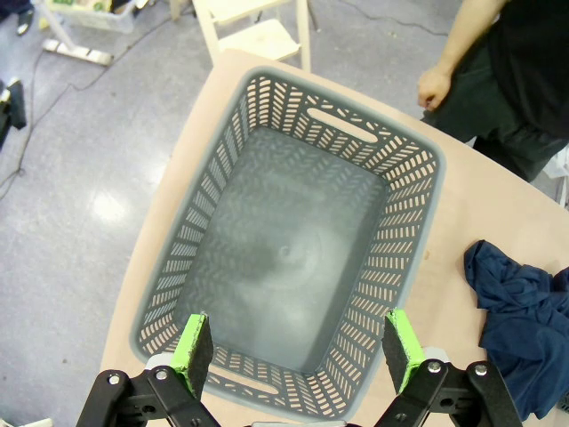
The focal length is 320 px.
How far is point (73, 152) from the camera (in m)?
1.218
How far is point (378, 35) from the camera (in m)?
1.442
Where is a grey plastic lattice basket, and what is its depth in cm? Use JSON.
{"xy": [295, 242], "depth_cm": 40.2}
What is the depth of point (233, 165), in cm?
39.5
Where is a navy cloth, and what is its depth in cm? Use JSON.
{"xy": [524, 340], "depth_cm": 36.6}
